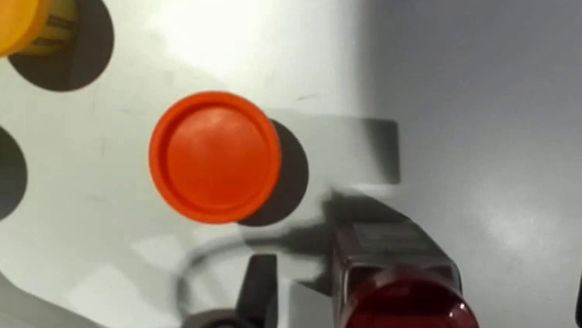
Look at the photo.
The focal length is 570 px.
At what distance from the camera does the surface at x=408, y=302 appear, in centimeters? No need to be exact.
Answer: 17
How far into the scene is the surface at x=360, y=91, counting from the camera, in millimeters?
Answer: 271
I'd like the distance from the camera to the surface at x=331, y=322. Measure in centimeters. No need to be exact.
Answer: 28
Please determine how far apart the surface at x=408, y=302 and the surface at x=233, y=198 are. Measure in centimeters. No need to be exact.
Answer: 9
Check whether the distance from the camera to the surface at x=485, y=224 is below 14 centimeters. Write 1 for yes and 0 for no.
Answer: 0
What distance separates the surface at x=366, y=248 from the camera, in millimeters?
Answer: 212
